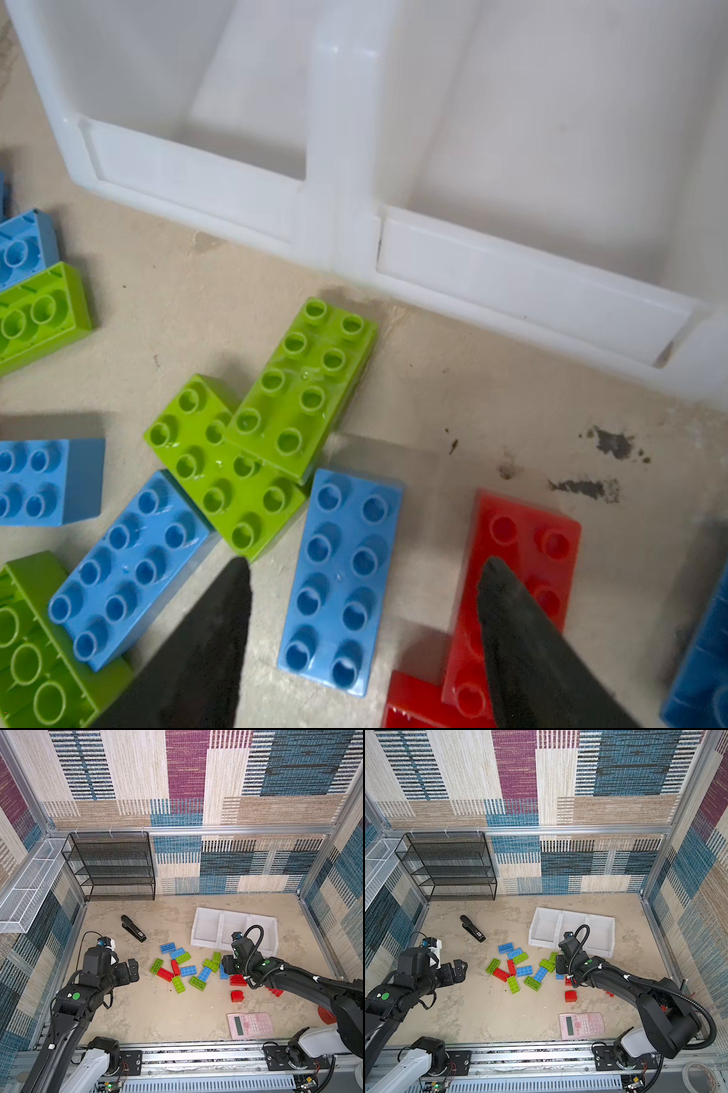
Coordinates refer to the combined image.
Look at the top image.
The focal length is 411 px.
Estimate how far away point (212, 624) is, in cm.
7.4
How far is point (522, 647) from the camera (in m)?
0.07
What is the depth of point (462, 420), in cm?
15.9
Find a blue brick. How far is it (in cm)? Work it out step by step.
Pixel: (341, 629)
Edge pixels: (294, 573), (384, 591)
Size in pixels = √((384 - 294)² + (591 - 573)²) = 92 px
Actual size ≈ 3.2 cm
Depth = focal length × actual size / size in pixels = 411 × 3.2 / 92 = 14.3 cm
